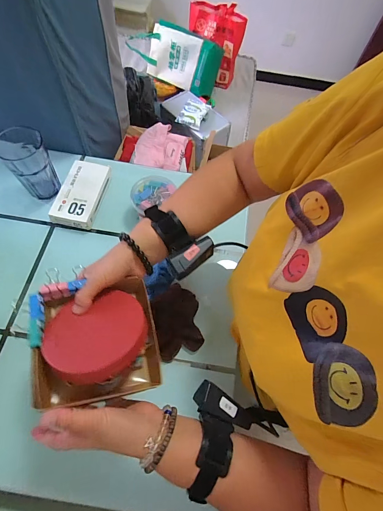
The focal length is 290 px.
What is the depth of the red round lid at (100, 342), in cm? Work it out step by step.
Edge pixels: (42, 337), (147, 337)
Physical size ≈ 12.3 cm
Size in pixels = 147 - 42 = 105 px
Depth = focal length · physical size / size in pixels = 290 · 12.3 / 105 = 34.0 cm
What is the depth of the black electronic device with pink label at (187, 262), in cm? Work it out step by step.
Edge pixels: (171, 271), (214, 245)
Physical size ≈ 6.9 cm
Size in pixels = √((214 - 171)² + (271 - 245)²) = 50 px
Depth = focal length · physical size / size in pixels = 290 · 6.9 / 50 = 40.0 cm
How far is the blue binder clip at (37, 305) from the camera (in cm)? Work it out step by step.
Edge pixels: (38, 293), (38, 319)
Physical size ≈ 3.1 cm
Size in pixels = 319 - 293 = 26 px
Depth = focal length · physical size / size in pixels = 290 · 3.1 / 26 = 34.6 cm
